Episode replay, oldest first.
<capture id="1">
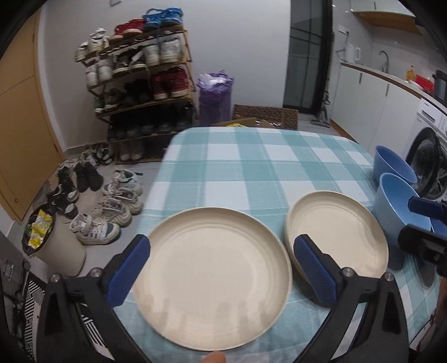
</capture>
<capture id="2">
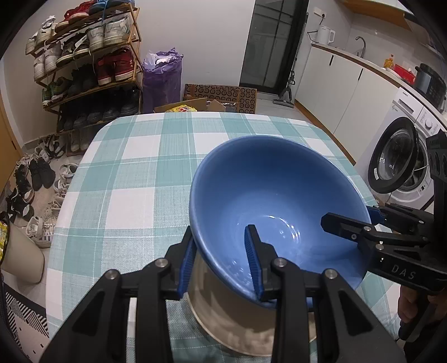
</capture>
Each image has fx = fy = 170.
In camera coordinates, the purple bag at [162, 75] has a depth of 61.7 centimetres.
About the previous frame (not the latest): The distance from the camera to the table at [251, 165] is 38.0 centimetres.
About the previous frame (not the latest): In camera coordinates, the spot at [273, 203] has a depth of 29.7 centimetres.
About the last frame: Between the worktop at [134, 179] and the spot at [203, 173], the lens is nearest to the spot at [203, 173].
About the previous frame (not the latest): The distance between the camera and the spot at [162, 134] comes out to 98.8 centimetres.
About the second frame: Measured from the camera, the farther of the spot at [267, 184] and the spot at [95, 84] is the spot at [95, 84].
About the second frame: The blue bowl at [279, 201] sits 19.9 centimetres from the camera.
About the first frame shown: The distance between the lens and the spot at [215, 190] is 32.2 centimetres.
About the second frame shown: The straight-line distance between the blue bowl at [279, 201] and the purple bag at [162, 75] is 73.8 centimetres.
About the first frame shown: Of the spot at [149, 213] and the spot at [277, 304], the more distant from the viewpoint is the spot at [149, 213].
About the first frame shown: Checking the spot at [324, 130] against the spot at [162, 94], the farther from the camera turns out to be the spot at [324, 130].
